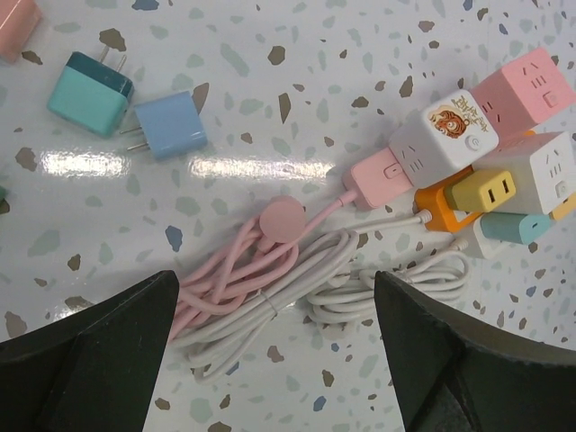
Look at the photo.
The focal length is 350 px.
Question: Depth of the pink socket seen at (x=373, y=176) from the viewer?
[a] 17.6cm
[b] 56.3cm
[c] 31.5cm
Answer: c

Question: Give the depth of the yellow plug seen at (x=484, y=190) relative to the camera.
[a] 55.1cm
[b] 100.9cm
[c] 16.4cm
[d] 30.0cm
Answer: d

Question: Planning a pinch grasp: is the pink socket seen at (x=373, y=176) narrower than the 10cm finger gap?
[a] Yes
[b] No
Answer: a

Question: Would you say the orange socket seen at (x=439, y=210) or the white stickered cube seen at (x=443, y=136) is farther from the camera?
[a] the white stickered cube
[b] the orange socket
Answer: b

